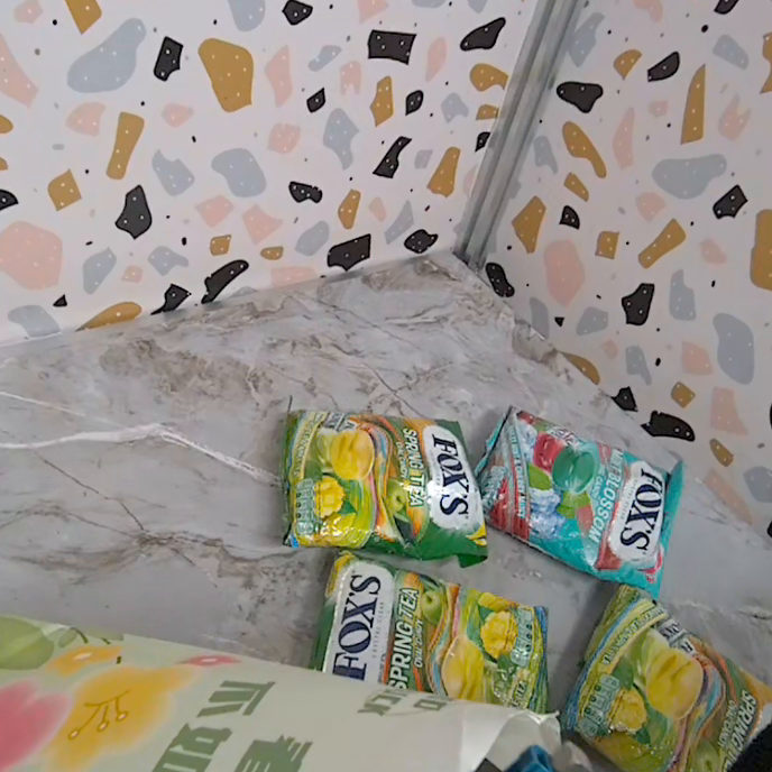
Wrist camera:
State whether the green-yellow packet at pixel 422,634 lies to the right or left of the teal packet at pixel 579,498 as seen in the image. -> left
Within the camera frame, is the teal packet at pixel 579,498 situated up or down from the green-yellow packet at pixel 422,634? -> up
